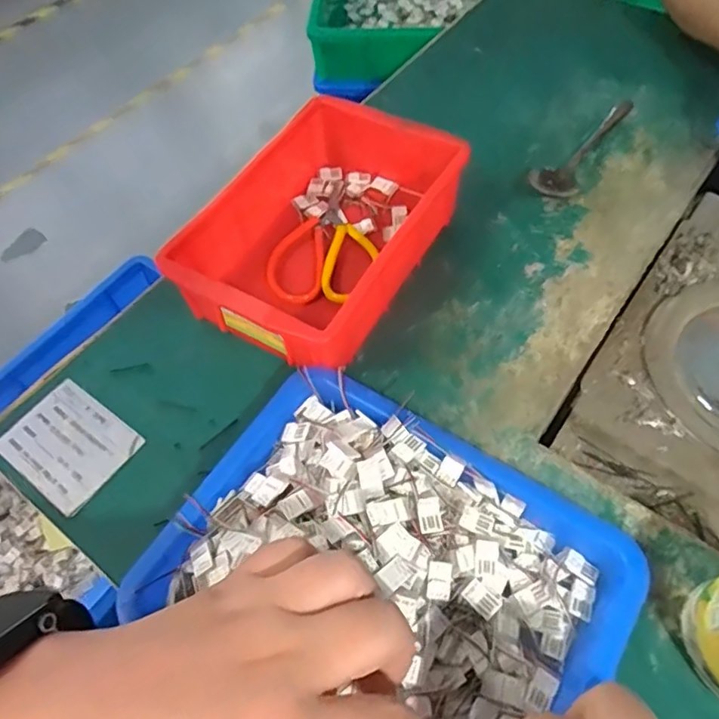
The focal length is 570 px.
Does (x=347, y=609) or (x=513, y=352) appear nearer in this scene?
(x=347, y=609)

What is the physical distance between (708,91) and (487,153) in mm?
197

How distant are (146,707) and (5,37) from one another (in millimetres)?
1707

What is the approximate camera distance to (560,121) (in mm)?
479

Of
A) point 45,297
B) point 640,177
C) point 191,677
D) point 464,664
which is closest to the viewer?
point 191,677

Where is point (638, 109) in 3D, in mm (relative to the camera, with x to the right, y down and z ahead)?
(232, -208, 475)

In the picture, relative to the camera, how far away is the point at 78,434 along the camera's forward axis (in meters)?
0.35

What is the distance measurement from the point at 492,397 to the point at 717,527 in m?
0.14

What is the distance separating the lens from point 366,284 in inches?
13.08

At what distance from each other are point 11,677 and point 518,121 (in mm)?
488

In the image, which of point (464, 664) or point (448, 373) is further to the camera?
point (448, 373)

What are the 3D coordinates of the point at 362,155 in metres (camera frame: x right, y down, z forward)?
(0.002, -0.156, 0.436)

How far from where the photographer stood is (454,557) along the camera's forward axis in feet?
0.96

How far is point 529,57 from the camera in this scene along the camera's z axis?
514mm

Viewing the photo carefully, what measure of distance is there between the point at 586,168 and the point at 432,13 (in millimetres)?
395

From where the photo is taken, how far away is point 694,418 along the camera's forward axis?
1.113 feet

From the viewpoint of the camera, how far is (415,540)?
0.944 feet

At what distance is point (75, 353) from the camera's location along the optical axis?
390mm

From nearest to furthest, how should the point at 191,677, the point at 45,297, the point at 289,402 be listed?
the point at 191,677 < the point at 289,402 < the point at 45,297

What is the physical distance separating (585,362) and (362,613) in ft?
0.74

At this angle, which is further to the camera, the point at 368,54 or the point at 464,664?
the point at 368,54

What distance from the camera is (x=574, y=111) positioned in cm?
48.4

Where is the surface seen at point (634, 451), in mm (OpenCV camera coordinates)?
(163, 54, 339)
